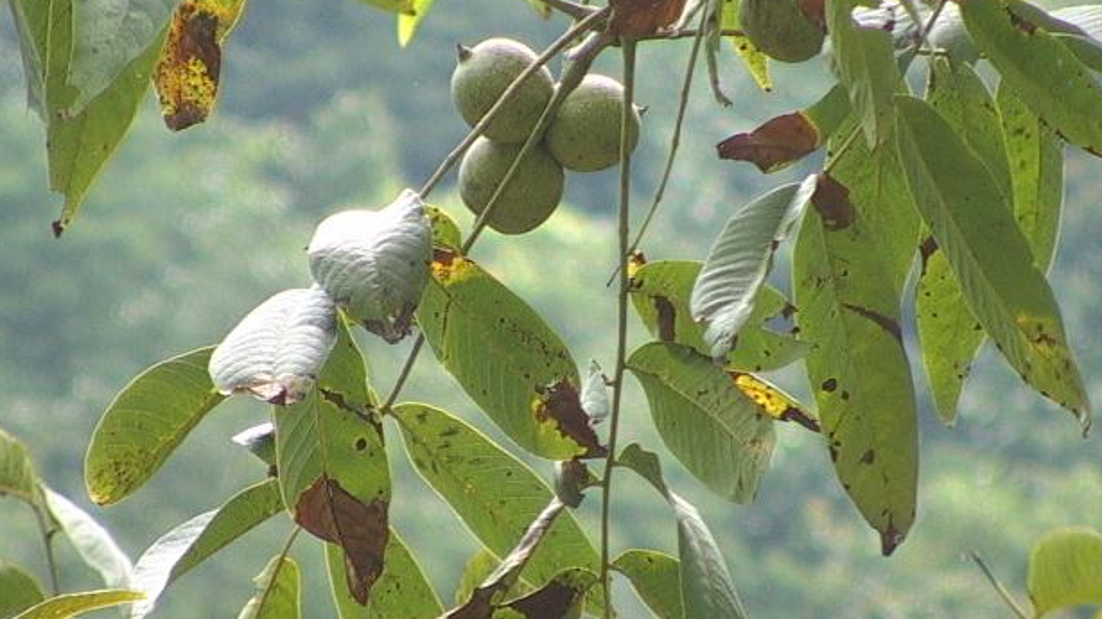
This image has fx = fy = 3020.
I'd like the distance from the camera to the drooping leaf seen at <989, 253>. Roughly is fine. Spell it out. One hundred sixteen centimetres.
Depth to the point at <103, 40>, please. Roughly is fine. Spell it out. One hundred ten centimetres.
Give the depth of the leaf with brown spots seen at <338, 467> relative to the camera. Roughly is fine. Spell it out. One hundred nineteen centimetres.
